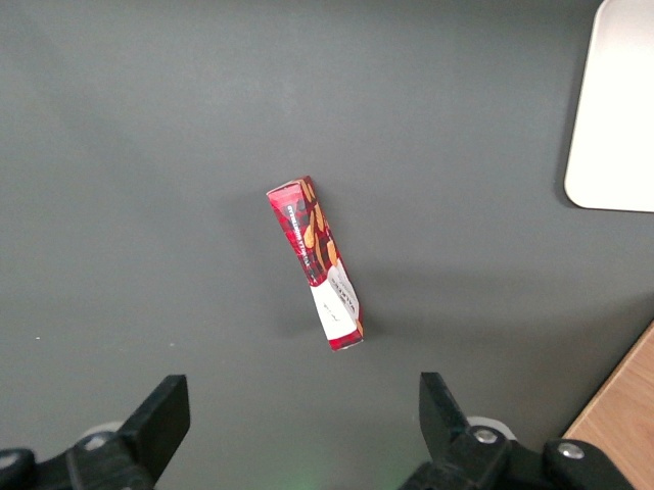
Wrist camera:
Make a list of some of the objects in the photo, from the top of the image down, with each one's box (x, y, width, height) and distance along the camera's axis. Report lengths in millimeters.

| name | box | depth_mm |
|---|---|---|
| white plastic tray | [565, 0, 89, 212] | 522 |
| red snack box | [267, 176, 96, 175] | 444 |
| brown wooden board | [564, 323, 90, 167] | 536 |

